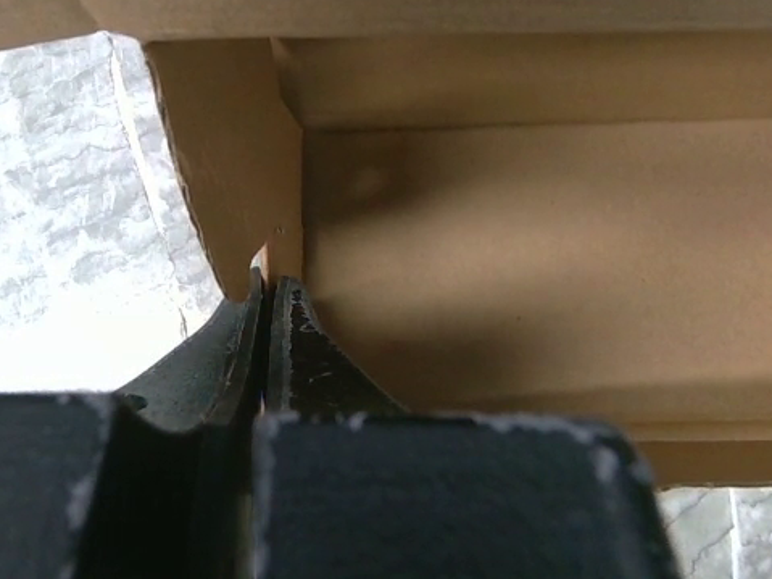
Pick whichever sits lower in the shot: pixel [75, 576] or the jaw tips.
pixel [75, 576]
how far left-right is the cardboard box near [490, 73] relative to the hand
right by 0.055 m
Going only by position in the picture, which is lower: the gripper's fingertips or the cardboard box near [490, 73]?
the gripper's fingertips
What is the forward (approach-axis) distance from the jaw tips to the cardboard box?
0.052 m
